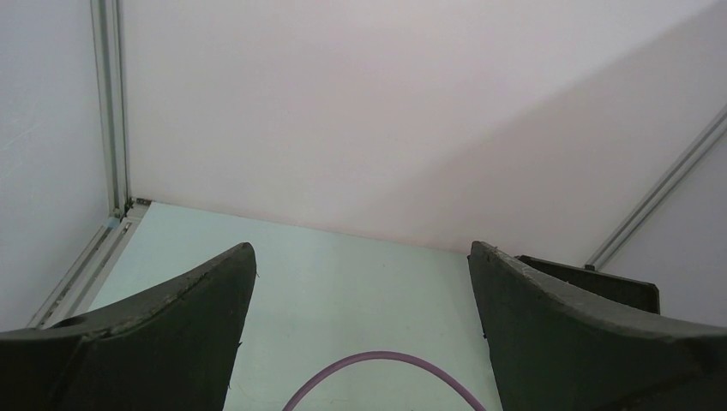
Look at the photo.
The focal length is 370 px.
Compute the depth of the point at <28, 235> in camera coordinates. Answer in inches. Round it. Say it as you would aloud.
Twenty inches
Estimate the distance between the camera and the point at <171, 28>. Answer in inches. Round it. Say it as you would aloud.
Twenty-three inches
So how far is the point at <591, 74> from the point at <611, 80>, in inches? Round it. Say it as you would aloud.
Two inches
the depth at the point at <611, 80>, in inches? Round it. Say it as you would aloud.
Twenty-eight inches
